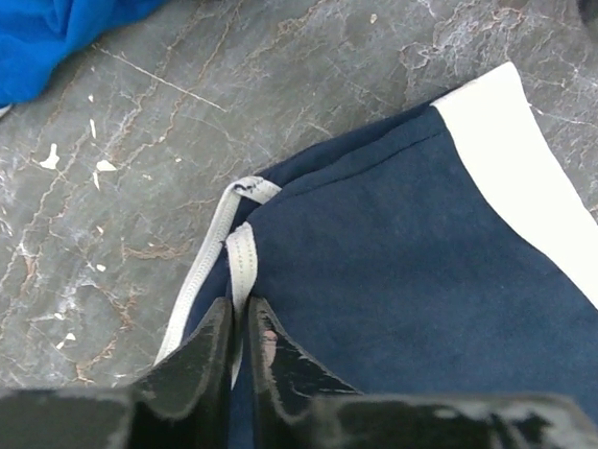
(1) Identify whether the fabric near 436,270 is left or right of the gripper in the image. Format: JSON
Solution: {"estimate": "right"}
